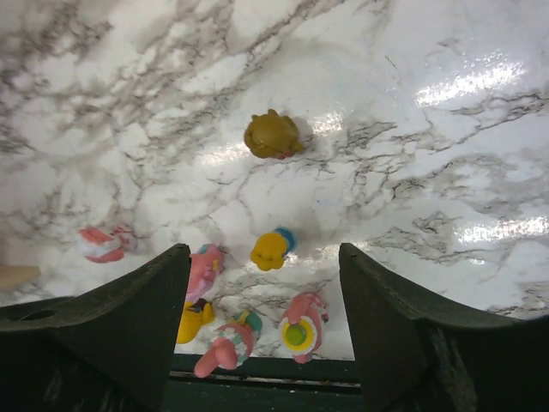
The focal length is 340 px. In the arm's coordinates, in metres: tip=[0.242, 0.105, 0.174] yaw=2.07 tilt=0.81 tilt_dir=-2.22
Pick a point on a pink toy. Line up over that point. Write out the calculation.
Pink toy: at (207, 262)
Going straight down, the gripper lands at: (342, 203)
Offset right in the image: about -0.115 m
Offset up in the image: about -0.055 m
Image right, in the arm's axes = (cos(yaw), sin(yaw)) = (cos(2.07), sin(2.07)) = (-0.479, 0.878)
Image up, in the arm's axes = (-sin(yaw), cos(yaw)) = (-0.878, -0.479)
Move = offset right * image right + offset up * image up = -0.115 * (-0.479, 0.878) + (-0.055) * (-0.878, -0.479) = (0.103, -0.075) m
Target = tip + move = (0.242, 0.105) + (0.103, -0.075) = (0.345, 0.030) m
Distance to move = sqrt(0.103^2 + (-0.075)^2) = 0.127 m
Lined up already (within 0.02 m)? 0.127 >= 0.02, so no
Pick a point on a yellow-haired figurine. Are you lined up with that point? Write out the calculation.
Yellow-haired figurine: at (271, 136)
Going straight down, the gripper lands at: (342, 203)
Offset right in the image: about -0.045 m
Offset up in the image: about 0.056 m
Image right, in the arm's axes = (cos(yaw), sin(yaw)) = (cos(2.07), sin(2.07)) = (-0.479, 0.878)
Image up, in the arm's axes = (-sin(yaw), cos(yaw)) = (-0.878, -0.479)
Move = offset right * image right + offset up * image up = -0.045 * (-0.479, 0.878) + 0.056 * (-0.878, -0.479) = (-0.028, -0.066) m
Target = tip + move = (0.242, 0.105) + (-0.028, -0.066) = (0.214, 0.039) m
Distance to move = sqrt((-0.028)^2 + (-0.066)^2) = 0.072 m
Lined up (within 0.02 m)? 0.072 >= 0.02, so no
